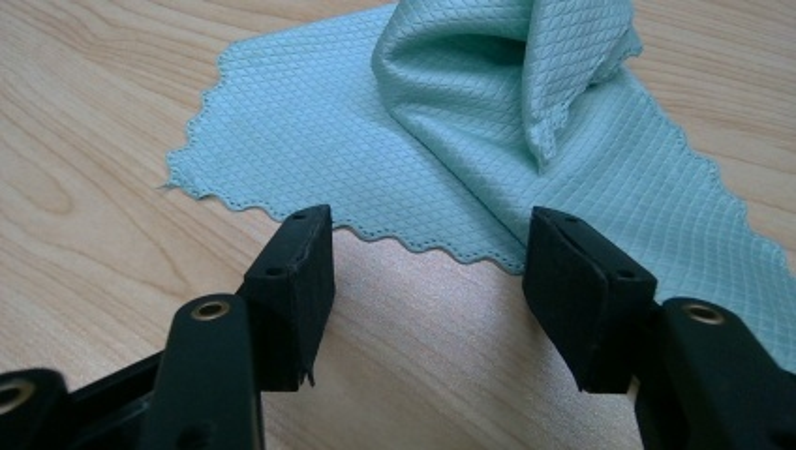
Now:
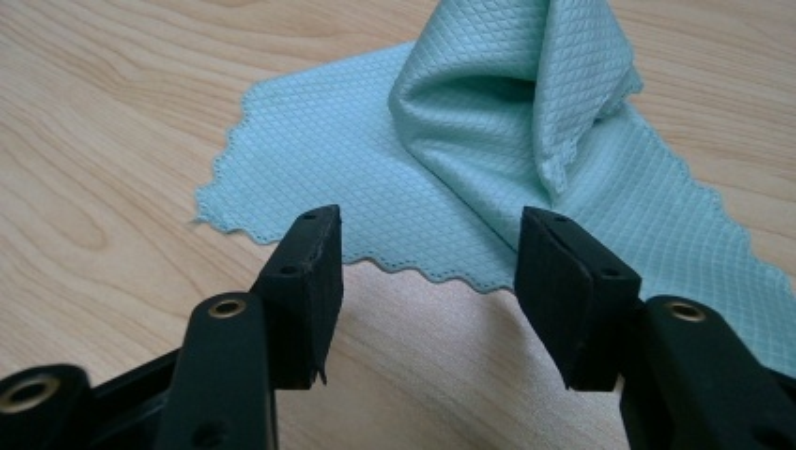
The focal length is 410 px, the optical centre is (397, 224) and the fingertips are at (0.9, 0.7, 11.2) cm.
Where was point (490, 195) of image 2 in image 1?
[475, 162]
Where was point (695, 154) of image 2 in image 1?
[694, 123]
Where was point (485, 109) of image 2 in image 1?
[473, 71]
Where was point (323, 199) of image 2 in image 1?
[302, 165]
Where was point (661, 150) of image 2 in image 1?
[658, 119]
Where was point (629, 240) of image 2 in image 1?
[620, 211]
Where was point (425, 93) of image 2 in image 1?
[410, 53]
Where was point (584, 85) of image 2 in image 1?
[578, 44]
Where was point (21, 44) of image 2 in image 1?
out of view
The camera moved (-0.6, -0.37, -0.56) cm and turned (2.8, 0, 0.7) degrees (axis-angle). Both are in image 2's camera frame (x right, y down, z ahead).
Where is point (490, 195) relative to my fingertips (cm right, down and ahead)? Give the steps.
In image 1: (475, 162)
Lens distortion: small
Corrected for the turn = (475, 162) rotated by (-2.8, 0, -0.7) degrees = (474, 181)
Disparity in x = 474 - 490 = -16 px
Pixels from centre = 474 - 397 = 77 px
Depth = (focal length * move right - pixels from centre * move ahead) / disparity = (410 * (-0.6) - 77 * (-0.56)) / (-16) = (-246 - (-43.12)) / (-16) = -202.88 / (-16) = 12.7 cm
Right of the camera = (x - centre x) * depth / focal length = (490 - 397) * 12.7 / 410 = 2.9 cm
Down from the camera = (y - centre y) * depth / focal length = (195 - 224) * 12.7 / 410 = -0.9 cm
Offset = (right, down, depth) - fingertips = (2.9, -0.9, 12.7) - (0.9, 0.7, 11.2) = (2.0, -1.6, 1.5) cm
Would closing now pinch that exact spot? no
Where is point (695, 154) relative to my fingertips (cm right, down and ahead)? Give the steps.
In image 1: (694, 123)
Lens distortion: small
Corrected for the turn = (694, 123) rotated by (-2.8, 0, -0.7) degrees = (690, 140)
Disparity in y = 140 - 154 = -14 px
Pixels from centre = 140 - 224 = -84 px
Depth = (focal length * move down - pixels from centre * move ahead) / disparity = (410 * (-0.37) - (-84) * (-0.56)) / (-14) = (-151.7 - 47.04) / (-14) = -198.74 / (-14) = 14.2 cm
Right of the camera ≈ 10.5 cm
Down from the camera ≈ -2.5 cm
Offset = (right, down, depth) - fingertips = (10.5, -2.5, 14.2) - (0.9, 0.7, 11.2) = (9.6, -3.2, 3.0) cm
Would closing now pinch that exact spot? no
